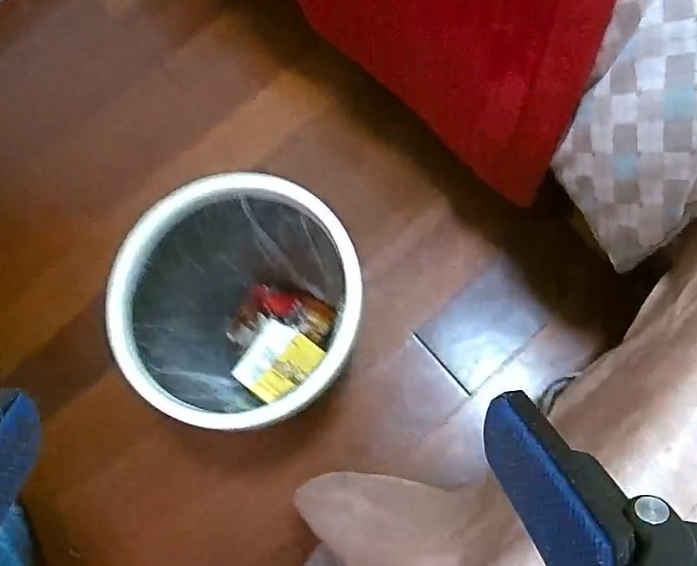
Question: Range to the spot at pixel (x=514, y=70)?
Answer: The depth is 493 millimetres.

Question: Depth of the spot at pixel (x=175, y=199) from the viewer?
Answer: 523 millimetres.

Question: What's the additional depth of the spot at pixel (x=407, y=256) compared with the spot at pixel (x=633, y=374)?
Answer: It's 413 millimetres deeper.

Question: When you look at this picture and think about how far things are from the camera, which would you say is nearer, the spot at pixel (x=436, y=48) or the spot at pixel (x=64, y=536)?
Answer: The spot at pixel (x=436, y=48) is closest.

Question: Checking: how far is the spot at pixel (x=622, y=287) from my camera right now?
Answer: Its depth is about 699 millimetres.

Question: Tell me how far it is between the spot at pixel (x=64, y=536) and the spot at pixel (x=407, y=256).
Answer: I get 677 millimetres.

Question: distance the spot at pixel (x=175, y=199) and the spot at pixel (x=436, y=48)
Answer: approx 341 millimetres

